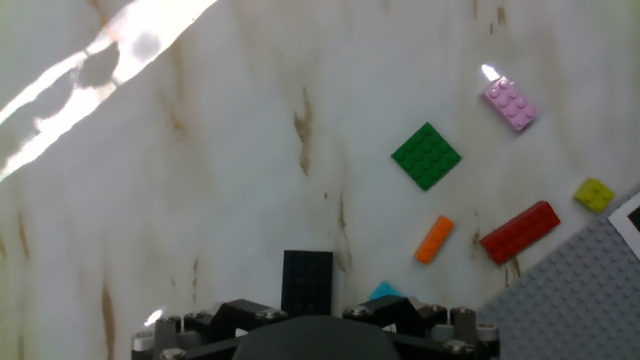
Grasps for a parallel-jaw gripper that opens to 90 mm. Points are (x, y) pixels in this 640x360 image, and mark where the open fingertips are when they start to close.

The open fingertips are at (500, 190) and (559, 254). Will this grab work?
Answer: Yes

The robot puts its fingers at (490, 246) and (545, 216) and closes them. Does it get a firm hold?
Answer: No

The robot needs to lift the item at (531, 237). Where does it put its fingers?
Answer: [[500, 206], [534, 257]]

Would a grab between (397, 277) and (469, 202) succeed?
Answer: Yes

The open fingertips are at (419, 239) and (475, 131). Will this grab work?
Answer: No

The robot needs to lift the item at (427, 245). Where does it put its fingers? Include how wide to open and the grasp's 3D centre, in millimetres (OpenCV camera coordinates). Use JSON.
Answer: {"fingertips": [[412, 225], [452, 252]], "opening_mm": 31, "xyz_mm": [70, 40, 291]}

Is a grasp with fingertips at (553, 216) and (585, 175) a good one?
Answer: No

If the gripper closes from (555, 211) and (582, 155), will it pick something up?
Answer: No

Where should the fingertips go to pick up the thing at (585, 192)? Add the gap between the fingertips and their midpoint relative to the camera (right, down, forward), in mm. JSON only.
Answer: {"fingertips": [[567, 175], [613, 215]], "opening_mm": 39, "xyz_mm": [170, 12, 289]}

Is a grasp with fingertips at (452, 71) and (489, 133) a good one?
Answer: No

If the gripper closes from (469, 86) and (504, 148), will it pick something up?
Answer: No

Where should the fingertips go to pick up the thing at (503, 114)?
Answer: [[483, 125], [529, 83]]

